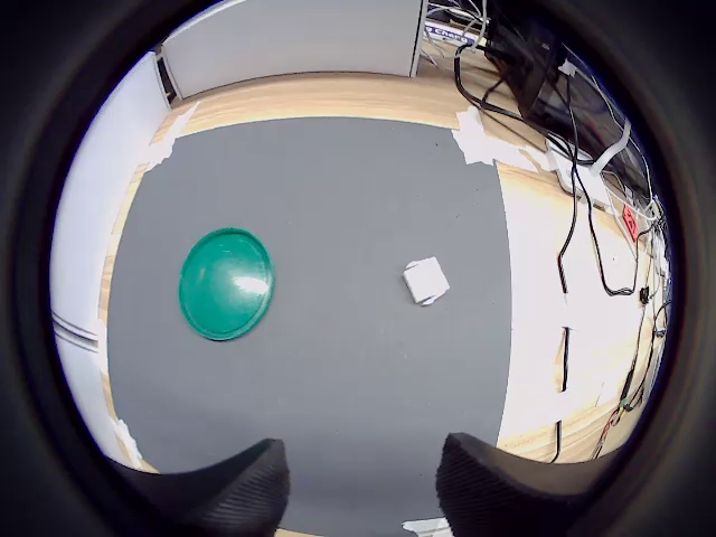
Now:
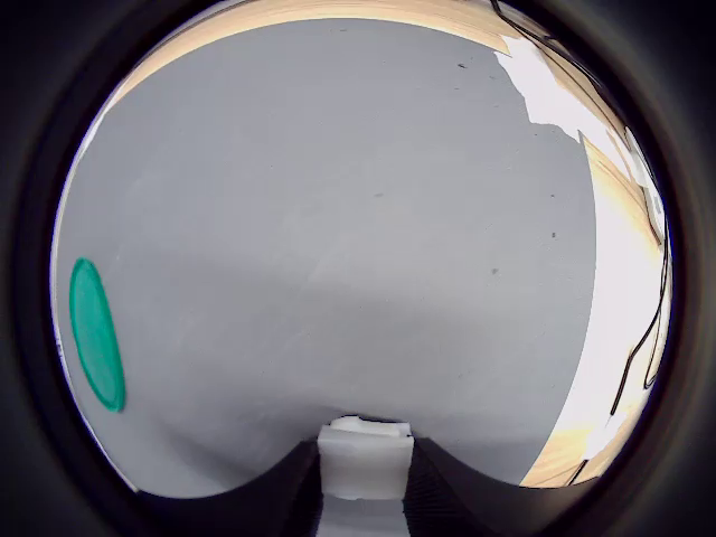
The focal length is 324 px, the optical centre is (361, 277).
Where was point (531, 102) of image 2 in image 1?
[466, 153]
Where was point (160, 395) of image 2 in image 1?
[315, 290]
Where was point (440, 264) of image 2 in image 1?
[437, 215]
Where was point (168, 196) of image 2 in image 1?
[323, 197]
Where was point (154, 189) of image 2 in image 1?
[311, 194]
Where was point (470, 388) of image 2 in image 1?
[459, 256]
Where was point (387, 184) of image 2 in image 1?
[415, 193]
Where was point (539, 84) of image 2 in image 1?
[471, 141]
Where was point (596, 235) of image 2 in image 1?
[502, 200]
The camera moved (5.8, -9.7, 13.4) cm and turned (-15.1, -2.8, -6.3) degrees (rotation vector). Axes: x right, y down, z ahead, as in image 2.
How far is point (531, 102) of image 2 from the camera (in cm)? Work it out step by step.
Match in image 1: (466, 153)
Lens distortion: too large to triangulate
Depth ~ 7.9 cm
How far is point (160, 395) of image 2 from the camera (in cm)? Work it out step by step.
Match in image 1: (315, 290)
Lens distortion: too large to triangulate
Depth ~ 8.3 cm
